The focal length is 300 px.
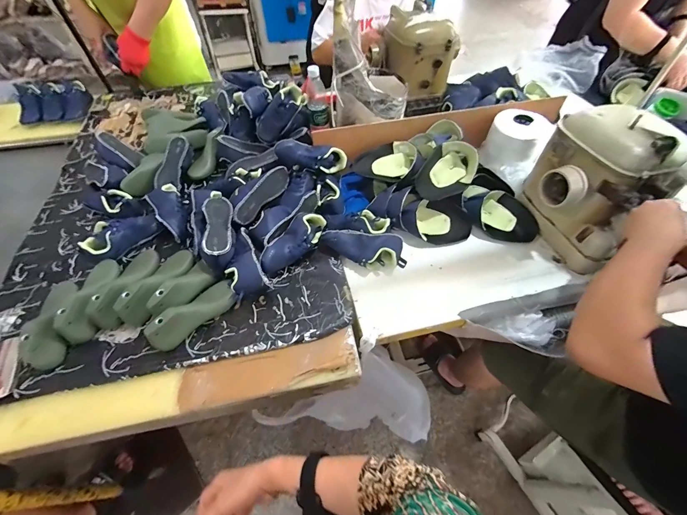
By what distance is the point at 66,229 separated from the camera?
82.0 cm

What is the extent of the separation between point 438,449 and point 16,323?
1.40 meters

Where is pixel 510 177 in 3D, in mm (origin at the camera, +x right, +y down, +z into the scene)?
(476, -229, 849)

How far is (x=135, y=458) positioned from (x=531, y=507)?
154.0 cm

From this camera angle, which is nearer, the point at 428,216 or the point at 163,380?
the point at 163,380

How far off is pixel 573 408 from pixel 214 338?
819mm

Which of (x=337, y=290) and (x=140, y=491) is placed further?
(x=140, y=491)

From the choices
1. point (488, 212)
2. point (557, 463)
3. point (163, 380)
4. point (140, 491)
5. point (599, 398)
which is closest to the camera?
point (163, 380)

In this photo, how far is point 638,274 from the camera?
0.46m

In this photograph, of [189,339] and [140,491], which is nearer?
[189,339]

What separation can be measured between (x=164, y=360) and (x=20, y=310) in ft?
1.27

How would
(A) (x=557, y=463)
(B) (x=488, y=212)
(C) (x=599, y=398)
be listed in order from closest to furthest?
(C) (x=599, y=398), (B) (x=488, y=212), (A) (x=557, y=463)

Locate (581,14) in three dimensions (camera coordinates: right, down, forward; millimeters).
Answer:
(1098, -1122, 1372)

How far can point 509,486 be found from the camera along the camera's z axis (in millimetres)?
1185

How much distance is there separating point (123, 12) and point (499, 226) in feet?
5.08

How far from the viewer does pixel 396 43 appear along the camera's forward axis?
101.5 cm

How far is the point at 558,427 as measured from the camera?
0.71 meters

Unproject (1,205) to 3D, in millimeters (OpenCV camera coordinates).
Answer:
(-1182, -181, 1025)

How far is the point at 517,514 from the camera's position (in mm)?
1166

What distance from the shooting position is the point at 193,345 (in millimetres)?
616

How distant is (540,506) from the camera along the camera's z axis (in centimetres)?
103.2

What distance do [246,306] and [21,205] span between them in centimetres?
102.9

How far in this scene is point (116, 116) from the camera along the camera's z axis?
116.2cm
